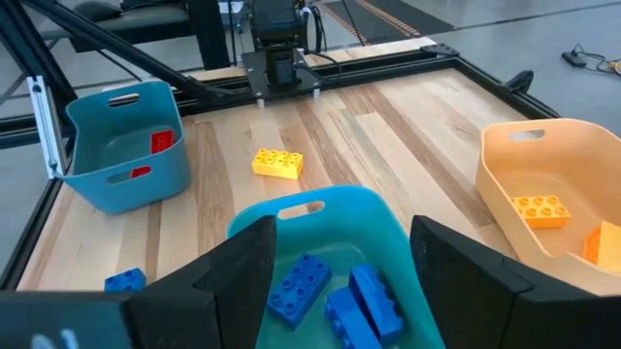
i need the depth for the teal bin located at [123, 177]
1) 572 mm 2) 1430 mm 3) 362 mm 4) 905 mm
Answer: 3
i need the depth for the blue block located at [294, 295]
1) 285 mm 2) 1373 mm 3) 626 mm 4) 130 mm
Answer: 1
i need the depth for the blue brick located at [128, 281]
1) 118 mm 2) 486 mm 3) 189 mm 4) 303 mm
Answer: 4
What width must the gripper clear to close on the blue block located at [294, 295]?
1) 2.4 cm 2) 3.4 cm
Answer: 2
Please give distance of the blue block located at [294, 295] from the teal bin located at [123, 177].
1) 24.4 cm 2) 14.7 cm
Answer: 1
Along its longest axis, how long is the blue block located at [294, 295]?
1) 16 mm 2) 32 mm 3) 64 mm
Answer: 3
